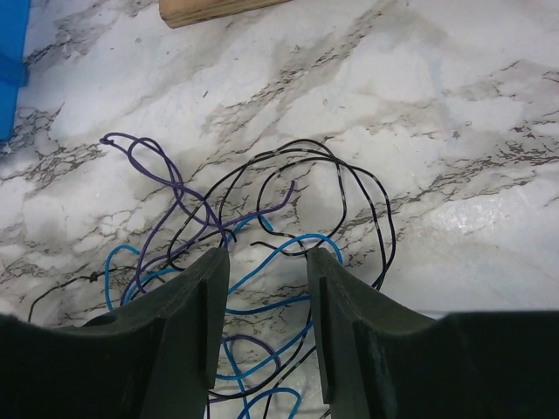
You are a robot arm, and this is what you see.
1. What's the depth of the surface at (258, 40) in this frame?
approximately 0.209m
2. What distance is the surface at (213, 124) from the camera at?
approximately 0.209m
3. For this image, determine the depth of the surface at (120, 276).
approximately 0.212m
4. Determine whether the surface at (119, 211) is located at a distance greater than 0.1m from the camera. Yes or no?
yes
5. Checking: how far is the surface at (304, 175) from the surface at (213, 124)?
approximately 0.067m
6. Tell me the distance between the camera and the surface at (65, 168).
approximately 0.236m
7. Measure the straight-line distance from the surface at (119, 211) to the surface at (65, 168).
approximately 0.058m
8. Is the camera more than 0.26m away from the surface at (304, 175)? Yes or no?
no
